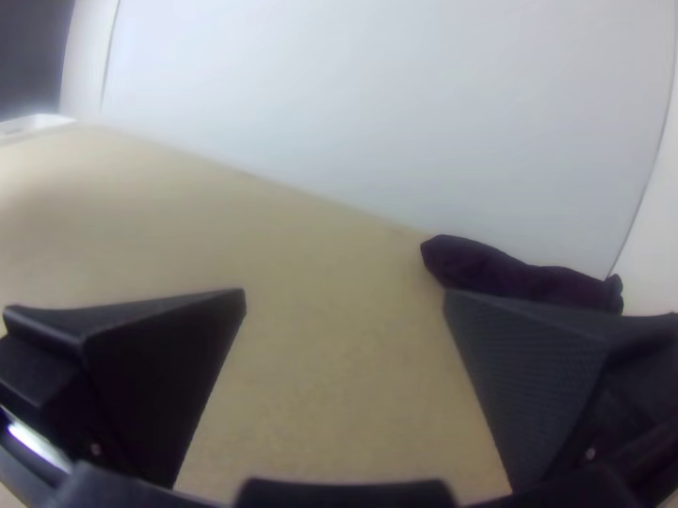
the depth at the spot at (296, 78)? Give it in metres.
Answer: 0.686 m from the camera.
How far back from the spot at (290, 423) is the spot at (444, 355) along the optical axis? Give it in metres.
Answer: About 0.093 m further away.
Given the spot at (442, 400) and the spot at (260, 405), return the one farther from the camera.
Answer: It would be the spot at (442, 400).
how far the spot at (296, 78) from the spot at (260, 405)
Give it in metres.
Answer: It comes to 0.713 m.
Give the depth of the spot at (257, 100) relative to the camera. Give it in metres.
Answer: 0.739 m.
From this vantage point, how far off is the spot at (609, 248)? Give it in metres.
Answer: Close to 0.610 m.
